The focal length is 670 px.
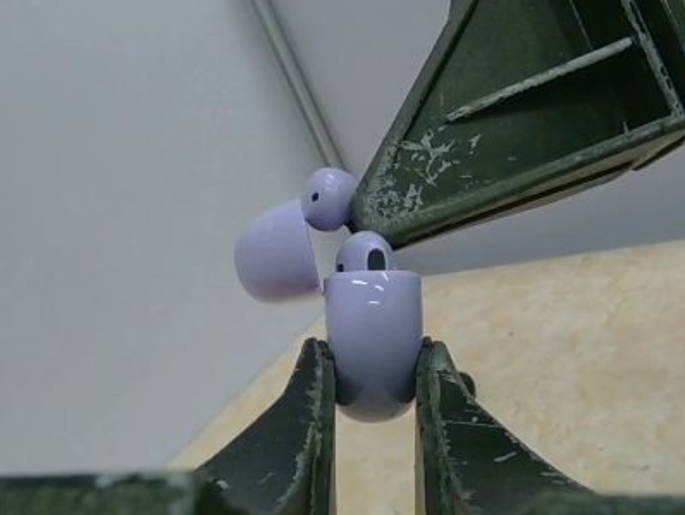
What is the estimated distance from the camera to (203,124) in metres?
0.868

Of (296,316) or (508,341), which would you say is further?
(296,316)

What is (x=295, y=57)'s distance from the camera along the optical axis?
97.3 centimetres

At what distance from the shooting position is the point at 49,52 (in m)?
0.726

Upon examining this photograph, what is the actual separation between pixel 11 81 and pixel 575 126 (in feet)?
2.206

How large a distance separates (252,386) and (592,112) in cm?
74.9

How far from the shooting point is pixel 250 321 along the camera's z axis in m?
0.889

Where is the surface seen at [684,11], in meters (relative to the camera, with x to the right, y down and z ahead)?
(0.077, -0.056, 0.148)

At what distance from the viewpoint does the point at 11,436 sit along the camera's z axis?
0.654 metres

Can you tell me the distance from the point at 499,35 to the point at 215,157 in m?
0.741

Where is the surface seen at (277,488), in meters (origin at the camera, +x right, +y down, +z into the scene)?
(-0.007, 0.026, 0.076)

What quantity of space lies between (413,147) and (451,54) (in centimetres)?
2.6

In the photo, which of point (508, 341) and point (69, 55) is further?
point (69, 55)

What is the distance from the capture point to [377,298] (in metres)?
0.130

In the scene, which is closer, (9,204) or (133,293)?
(9,204)

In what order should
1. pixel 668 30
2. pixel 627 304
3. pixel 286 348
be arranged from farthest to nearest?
1. pixel 286 348
2. pixel 627 304
3. pixel 668 30

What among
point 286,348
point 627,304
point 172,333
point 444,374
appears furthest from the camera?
point 286,348

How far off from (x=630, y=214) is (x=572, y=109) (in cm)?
70.9

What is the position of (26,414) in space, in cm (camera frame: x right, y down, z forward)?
(-30.8, 15.3, 66.7)

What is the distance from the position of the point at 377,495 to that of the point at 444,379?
466 millimetres

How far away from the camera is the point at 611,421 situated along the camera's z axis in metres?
0.508

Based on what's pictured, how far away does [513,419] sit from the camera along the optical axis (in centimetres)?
56.7

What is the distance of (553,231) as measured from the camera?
2.879ft
